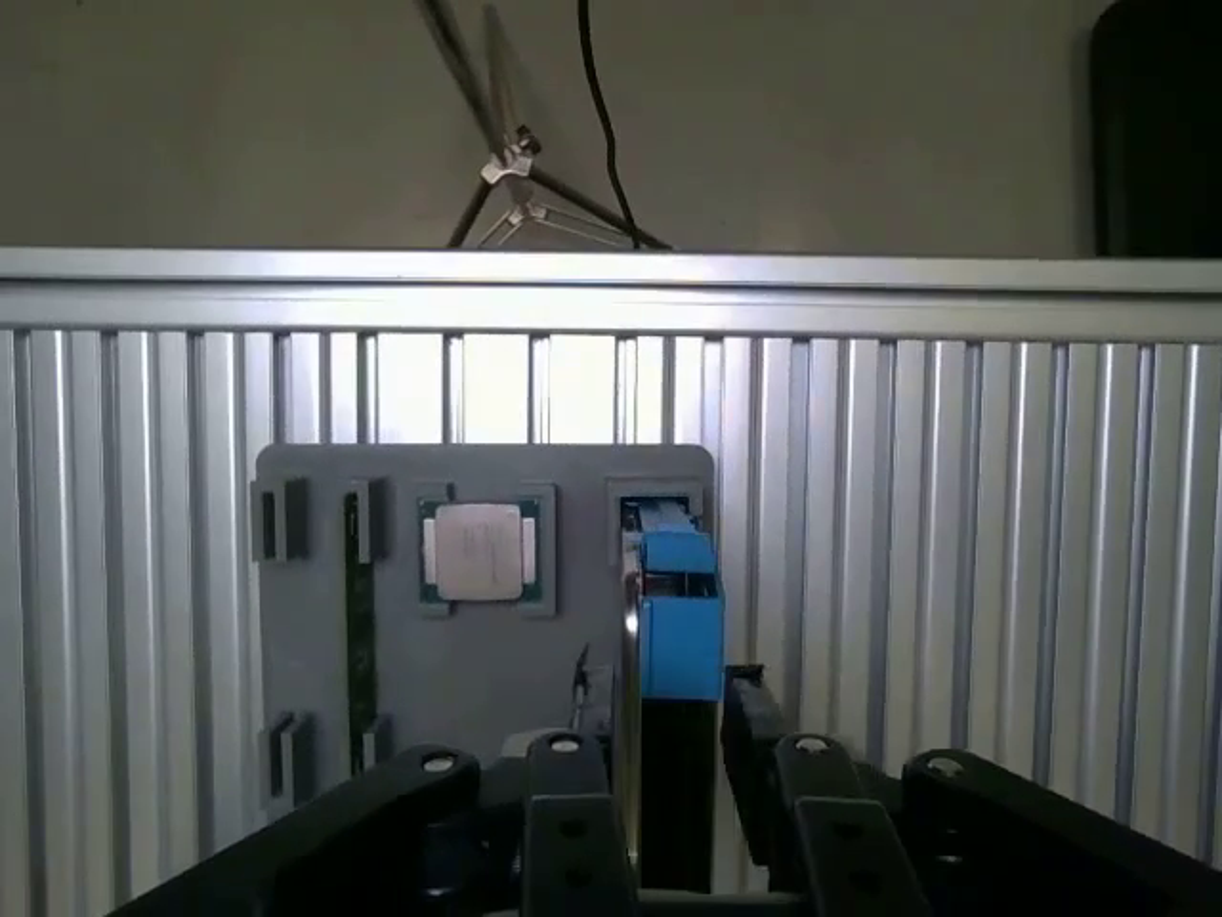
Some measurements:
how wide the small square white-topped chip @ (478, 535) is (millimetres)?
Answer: 37
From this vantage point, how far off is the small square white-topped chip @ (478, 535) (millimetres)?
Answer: 327
